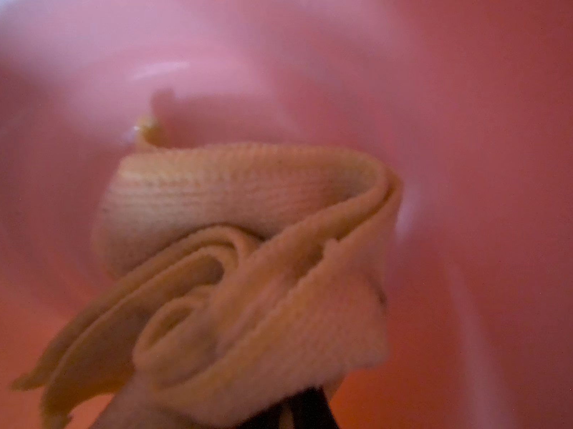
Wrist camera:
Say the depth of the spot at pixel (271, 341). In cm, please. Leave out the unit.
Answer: 5.8
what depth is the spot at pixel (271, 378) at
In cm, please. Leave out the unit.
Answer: 5.9
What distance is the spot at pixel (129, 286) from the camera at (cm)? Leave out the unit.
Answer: 7.8
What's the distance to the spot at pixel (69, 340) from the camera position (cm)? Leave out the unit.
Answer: 8.3
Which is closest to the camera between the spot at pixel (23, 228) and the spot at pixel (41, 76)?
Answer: spot at pixel (41, 76)
